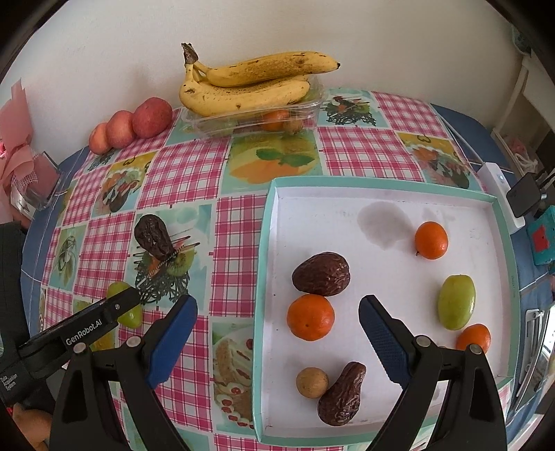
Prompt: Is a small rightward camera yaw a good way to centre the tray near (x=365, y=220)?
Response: yes

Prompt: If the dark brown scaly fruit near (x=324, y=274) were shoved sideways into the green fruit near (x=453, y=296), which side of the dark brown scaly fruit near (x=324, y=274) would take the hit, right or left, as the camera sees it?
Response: right

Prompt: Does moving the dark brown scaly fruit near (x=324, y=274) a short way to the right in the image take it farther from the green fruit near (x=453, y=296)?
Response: no

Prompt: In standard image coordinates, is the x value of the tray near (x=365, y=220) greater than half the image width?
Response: yes

